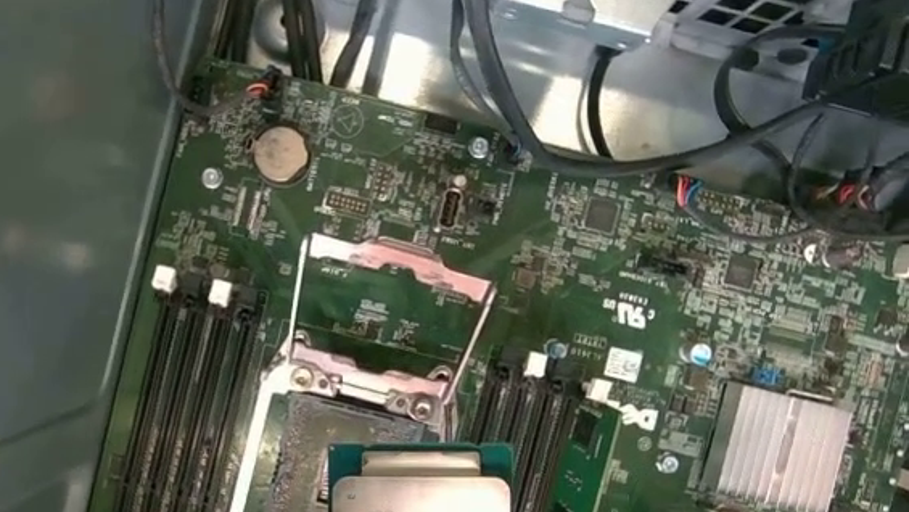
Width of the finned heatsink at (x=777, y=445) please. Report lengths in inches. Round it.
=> The finned heatsink at (x=777, y=445): about 2 inches.
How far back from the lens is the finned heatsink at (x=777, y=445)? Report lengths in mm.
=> Its depth is about 233 millimeters.
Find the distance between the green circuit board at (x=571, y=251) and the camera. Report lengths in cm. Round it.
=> Somewhere near 24 centimeters.
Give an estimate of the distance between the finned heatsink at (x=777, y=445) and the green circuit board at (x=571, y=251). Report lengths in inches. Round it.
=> Looks like 4 inches.
